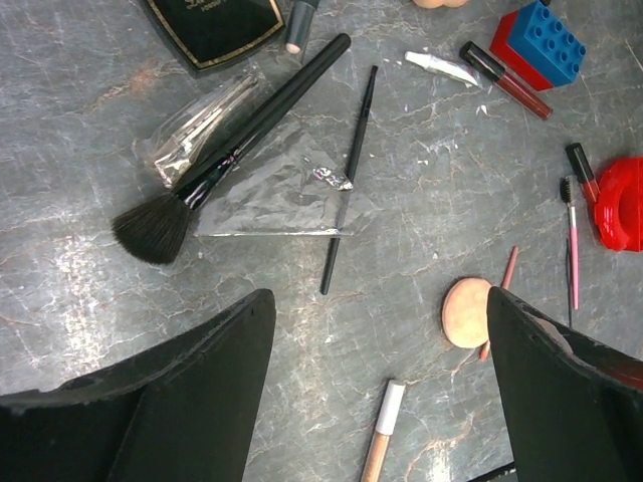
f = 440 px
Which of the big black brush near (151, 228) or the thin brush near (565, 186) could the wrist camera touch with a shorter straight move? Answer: the big black brush
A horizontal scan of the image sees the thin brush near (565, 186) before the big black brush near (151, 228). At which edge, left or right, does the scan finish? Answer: left
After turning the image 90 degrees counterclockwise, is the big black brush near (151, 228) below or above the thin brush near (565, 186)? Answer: below
